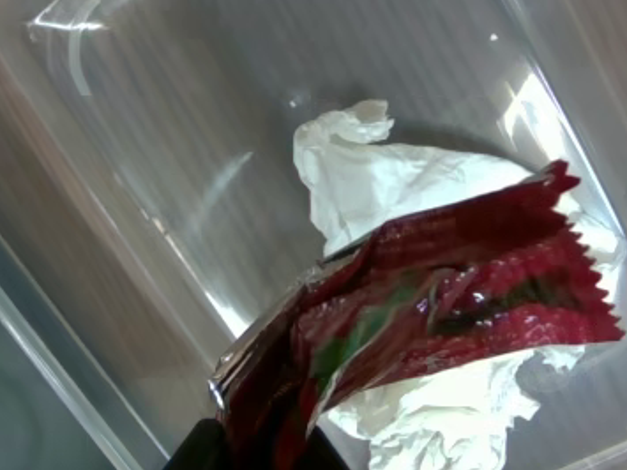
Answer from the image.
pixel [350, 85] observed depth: 0.230 m.
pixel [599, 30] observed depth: 0.224 m.
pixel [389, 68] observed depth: 0.228 m.
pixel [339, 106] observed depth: 0.233 m.
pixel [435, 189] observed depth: 0.207 m.
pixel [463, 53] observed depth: 0.226 m.
